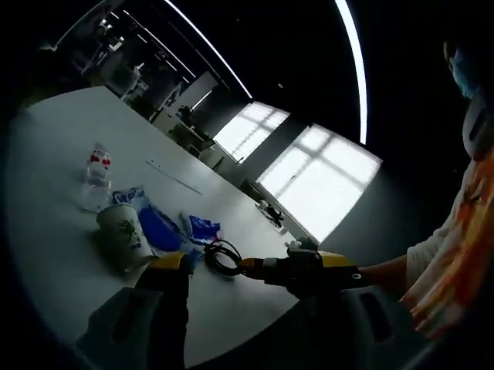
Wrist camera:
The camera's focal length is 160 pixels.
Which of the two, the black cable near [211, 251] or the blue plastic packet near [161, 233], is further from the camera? The black cable.
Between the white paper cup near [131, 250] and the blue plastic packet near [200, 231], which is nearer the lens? The white paper cup.
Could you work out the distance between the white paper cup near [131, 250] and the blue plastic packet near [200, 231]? 26.5cm.
